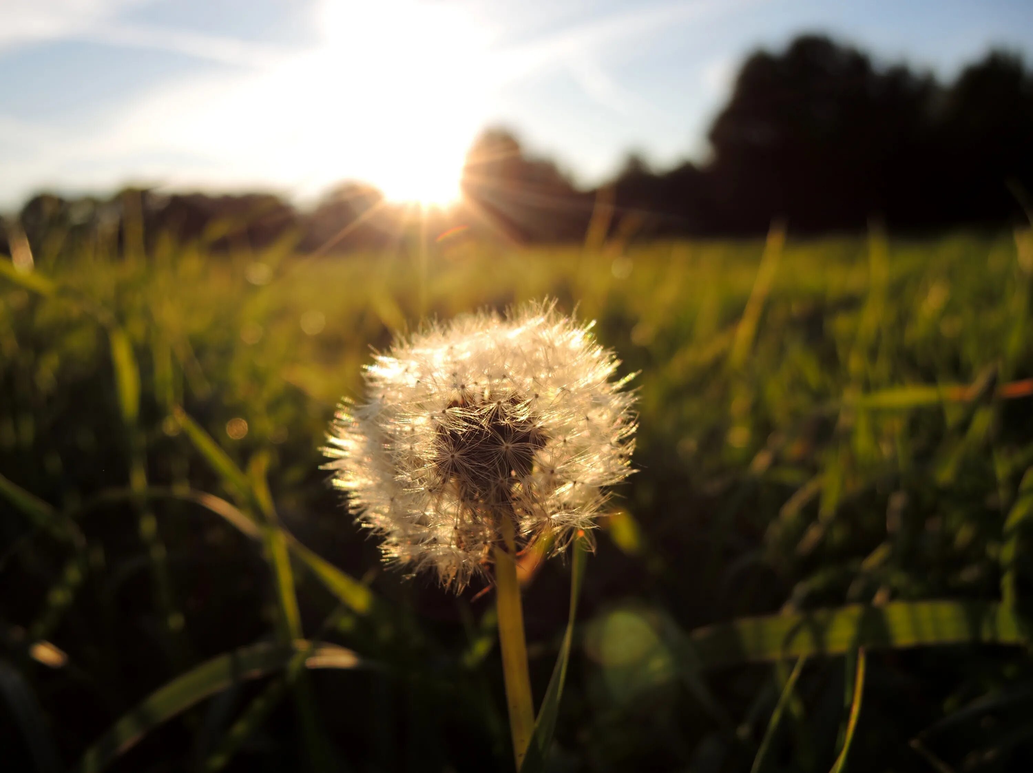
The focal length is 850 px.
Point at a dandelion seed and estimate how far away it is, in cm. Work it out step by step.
Position in the image: (483, 438)
Opposite edges: (351, 500), (626, 380)
Size in pixels = sqrt((626 - 351)^2 + (500 - 380)^2) = 300 px
True size ≈ 4.6 cm
Distance from the camera = focal length * true size / size in pixels = 850 * 4.6 / 300 = 13.0 cm
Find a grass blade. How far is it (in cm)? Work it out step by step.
Position in the image: (854, 632)
Opposite edges: (693, 641), (1015, 619)
Size in pixels = sqrt((1015 - 693)^2 + (641 - 619)^2) = 323 px
True size ≈ 5.3 cm
Distance from the camera = focal length * true size / size in pixels = 850 * 5.3 / 323 = 13.9 cm
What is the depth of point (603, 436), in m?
0.133
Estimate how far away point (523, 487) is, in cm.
12.5
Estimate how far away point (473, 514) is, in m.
0.123
